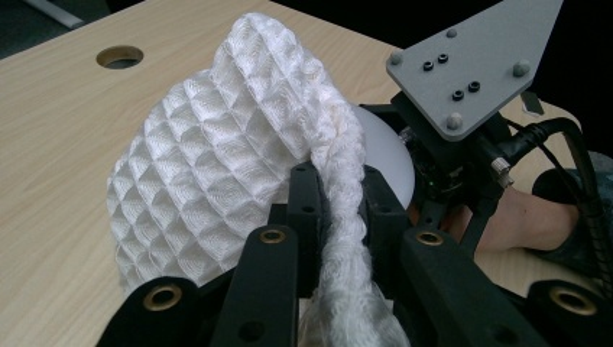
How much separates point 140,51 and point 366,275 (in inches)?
16.22

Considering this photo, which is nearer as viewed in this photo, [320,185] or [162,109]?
[320,185]

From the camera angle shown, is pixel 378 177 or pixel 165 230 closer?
pixel 378 177

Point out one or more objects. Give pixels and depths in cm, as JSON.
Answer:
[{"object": "smooth white container", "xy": [386, 155], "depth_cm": 13.9}, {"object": "white waffle-weave cloth", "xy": [217, 152], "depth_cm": 11.9}]

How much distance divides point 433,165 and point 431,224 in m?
0.032

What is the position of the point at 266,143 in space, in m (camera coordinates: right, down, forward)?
(-0.014, -0.011, 0.113)

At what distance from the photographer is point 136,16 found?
429mm

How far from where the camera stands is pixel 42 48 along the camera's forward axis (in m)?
0.359

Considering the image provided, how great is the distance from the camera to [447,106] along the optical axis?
12.6 cm

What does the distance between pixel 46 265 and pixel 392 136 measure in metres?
0.237

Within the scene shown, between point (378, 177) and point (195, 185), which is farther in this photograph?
point (195, 185)

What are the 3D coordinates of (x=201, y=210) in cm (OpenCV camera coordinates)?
(-3.9, 1.4, 11.6)

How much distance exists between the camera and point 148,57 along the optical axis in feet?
1.219

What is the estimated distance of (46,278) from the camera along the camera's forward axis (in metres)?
0.204

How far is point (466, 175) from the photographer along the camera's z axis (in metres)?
0.159

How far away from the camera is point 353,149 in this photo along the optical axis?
0.097 meters

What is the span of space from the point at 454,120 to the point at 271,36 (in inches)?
3.06

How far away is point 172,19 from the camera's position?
43.5 cm
